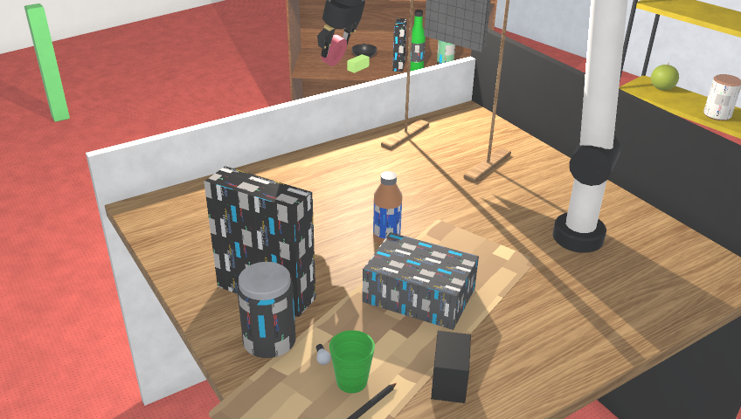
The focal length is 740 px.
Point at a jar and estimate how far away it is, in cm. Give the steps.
Location: (266, 309)
Edge pixels: (262, 262), (272, 357)
Size in pixels = √((272 − 262)² + (357 − 262)²) = 96 px
True size ≈ 15.2 cm
Depth = focal length × true size / size in pixels = 740 × 15.2 / 96 = 117.2 cm
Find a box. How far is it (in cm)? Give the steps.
Location: (419, 279)
Edge pixels: (367, 262), (471, 294)
Size in pixels = √((471 − 367)² + (294 − 262)²) = 109 px
True size ≈ 18.6 cm
Depth = focal length × true size / size in pixels = 740 × 18.6 / 109 = 126.3 cm
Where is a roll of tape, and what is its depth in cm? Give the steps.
Location: (335, 51)
Edge pixels: (328, 63), (342, 38)
Size in pixels = √((342 − 328)² + (63 − 38)²) = 29 px
True size ≈ 5.7 cm
Depth = focal length × true size / size in pixels = 740 × 5.7 / 29 = 145.4 cm
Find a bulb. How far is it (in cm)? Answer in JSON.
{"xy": [322, 355], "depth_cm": 114.9}
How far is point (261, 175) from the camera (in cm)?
163.9
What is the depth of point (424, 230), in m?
1.469
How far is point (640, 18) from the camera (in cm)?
352.3
